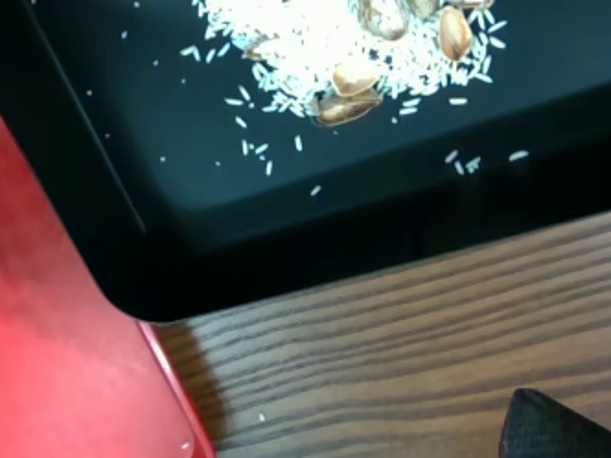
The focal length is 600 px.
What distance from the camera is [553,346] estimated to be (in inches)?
11.33

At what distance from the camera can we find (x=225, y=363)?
30.9cm

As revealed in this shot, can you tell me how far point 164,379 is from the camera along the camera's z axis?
31.5cm

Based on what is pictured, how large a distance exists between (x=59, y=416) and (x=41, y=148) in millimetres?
185

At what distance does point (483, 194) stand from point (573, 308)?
0.238ft

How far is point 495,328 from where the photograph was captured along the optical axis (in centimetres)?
28.6

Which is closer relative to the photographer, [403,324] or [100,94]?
[100,94]

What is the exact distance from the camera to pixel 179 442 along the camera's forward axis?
0.336m

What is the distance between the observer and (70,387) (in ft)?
1.062

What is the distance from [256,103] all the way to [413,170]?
0.069 metres

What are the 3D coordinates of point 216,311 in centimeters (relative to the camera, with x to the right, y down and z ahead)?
(-3.7, 3.4, 24.4)

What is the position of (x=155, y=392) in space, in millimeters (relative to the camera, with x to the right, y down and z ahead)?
(-82, 89, 320)

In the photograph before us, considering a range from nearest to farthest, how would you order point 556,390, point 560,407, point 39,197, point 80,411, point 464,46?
1. point 560,407
2. point 464,46
3. point 39,197
4. point 556,390
5. point 80,411

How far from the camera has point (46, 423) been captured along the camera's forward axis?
33.9 centimetres

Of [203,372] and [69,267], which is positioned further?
[203,372]

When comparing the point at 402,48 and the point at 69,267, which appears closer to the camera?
the point at 402,48

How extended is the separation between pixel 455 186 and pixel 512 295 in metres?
0.060

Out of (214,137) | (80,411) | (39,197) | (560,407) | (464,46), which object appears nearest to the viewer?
(560,407)

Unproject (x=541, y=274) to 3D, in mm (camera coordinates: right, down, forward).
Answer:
(98, 19, 271)

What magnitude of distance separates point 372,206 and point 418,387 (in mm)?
101

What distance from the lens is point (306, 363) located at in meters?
0.304

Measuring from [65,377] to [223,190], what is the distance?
15.2cm

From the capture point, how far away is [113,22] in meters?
0.228
